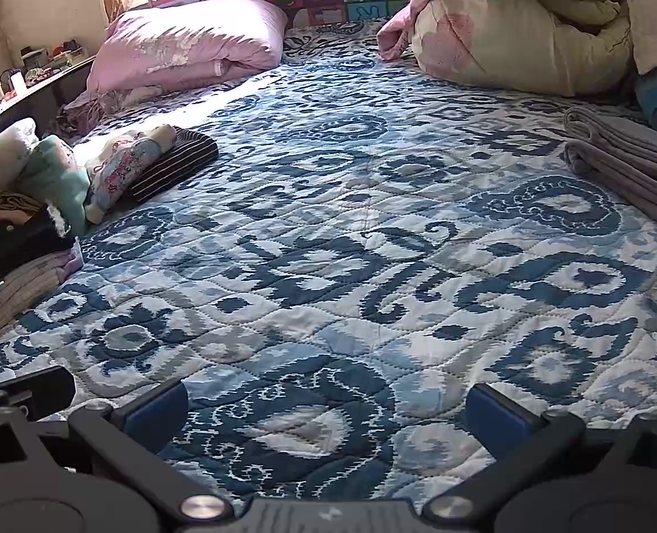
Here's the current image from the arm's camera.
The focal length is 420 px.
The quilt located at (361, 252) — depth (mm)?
463 mm
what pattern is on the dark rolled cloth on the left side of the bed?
thin light stripes
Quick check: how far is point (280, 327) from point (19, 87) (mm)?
1706 mm
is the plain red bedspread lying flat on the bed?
it's not plain red, it's patterned blue and white
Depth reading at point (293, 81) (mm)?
1111 mm
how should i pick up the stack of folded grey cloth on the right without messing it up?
support it from underneath, keep it level
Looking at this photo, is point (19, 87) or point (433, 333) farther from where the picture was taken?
point (19, 87)
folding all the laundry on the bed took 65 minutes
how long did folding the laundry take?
it took 65 minutes.
